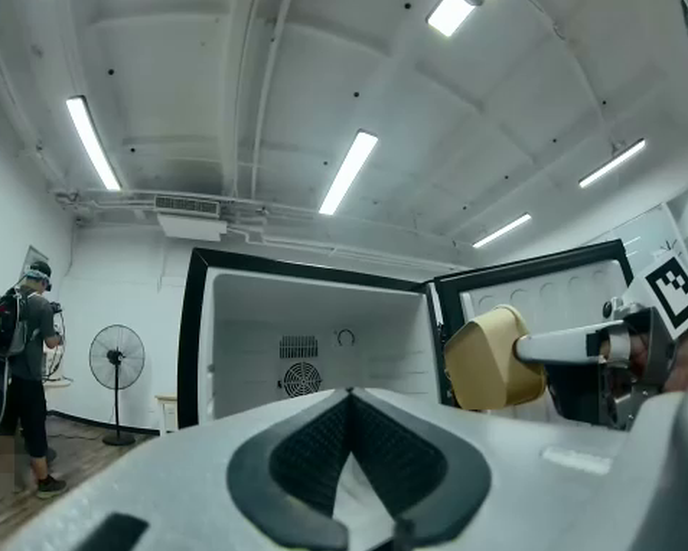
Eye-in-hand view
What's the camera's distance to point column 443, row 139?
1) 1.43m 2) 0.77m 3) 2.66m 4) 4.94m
3

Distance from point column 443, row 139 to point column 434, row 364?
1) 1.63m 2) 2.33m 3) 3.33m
3

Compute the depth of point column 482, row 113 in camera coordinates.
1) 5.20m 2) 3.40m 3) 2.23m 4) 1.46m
3

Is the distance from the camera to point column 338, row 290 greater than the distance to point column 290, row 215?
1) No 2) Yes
1

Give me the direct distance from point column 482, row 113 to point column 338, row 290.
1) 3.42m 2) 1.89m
1

